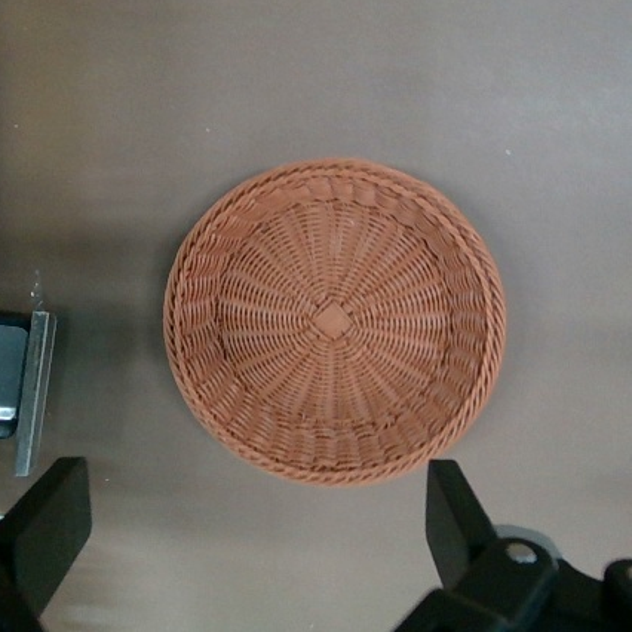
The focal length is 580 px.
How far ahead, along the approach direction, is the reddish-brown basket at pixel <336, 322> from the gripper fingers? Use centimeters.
The remaining forward travel before the fingers are even with the reddish-brown basket at pixel <336, 322> is 36.4 centimeters.

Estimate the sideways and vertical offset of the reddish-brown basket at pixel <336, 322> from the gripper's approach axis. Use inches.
Aligning the claw with the reddish-brown basket at pixel <336, 322> in the tool frame takes 1.7 inches right and 1.7 inches down.

